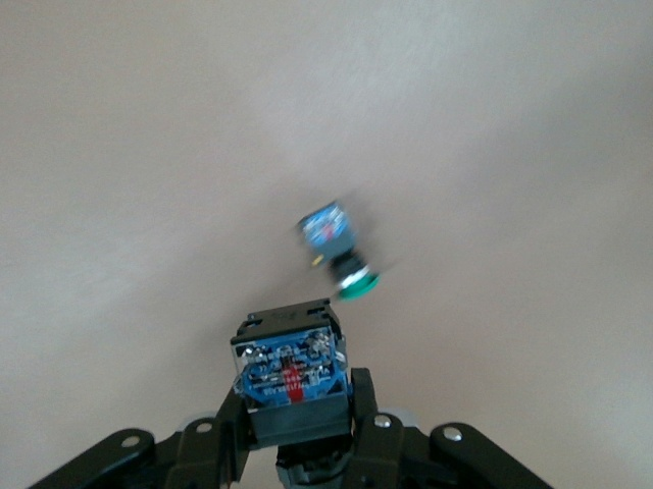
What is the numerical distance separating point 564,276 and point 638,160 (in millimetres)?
114

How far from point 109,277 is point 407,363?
28.8 cm

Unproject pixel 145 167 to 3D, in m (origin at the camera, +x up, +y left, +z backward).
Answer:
(0.067, 0.157, -0.336)

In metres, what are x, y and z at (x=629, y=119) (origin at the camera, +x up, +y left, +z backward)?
(0.105, -0.248, -0.323)

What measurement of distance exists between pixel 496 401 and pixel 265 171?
0.311 meters

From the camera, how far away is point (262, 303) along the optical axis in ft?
1.190

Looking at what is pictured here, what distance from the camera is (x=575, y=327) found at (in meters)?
0.366

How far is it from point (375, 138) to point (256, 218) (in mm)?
123

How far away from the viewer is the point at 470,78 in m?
0.317

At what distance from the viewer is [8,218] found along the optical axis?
34.7 centimetres

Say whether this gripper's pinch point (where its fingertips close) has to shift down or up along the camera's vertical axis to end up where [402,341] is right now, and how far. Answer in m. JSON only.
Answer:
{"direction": "down", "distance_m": 0.030}

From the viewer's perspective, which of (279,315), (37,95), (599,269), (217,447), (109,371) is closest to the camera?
(217,447)

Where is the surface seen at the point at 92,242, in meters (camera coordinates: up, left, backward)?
(0.003, 0.212, -0.351)

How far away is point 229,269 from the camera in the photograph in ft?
1.167

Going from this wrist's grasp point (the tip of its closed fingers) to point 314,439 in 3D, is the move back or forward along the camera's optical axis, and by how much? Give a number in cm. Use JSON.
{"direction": "back", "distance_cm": 3.0}

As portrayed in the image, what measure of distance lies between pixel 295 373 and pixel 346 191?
0.230m

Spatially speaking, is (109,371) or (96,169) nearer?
(96,169)

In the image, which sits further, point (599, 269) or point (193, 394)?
point (193, 394)

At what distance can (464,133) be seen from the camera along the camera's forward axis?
326 millimetres

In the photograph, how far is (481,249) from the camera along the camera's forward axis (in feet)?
1.147

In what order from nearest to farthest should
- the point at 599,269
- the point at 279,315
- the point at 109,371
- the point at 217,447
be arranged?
1. the point at 217,447
2. the point at 279,315
3. the point at 599,269
4. the point at 109,371

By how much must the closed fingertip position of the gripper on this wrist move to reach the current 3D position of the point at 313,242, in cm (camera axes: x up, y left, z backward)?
(6.2, 0.1, -15.6)

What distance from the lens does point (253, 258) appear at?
0.353m

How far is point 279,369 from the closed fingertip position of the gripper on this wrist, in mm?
41

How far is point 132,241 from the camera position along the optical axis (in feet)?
1.151

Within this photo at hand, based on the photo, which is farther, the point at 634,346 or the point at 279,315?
the point at 634,346

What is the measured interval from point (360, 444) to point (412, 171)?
264 mm
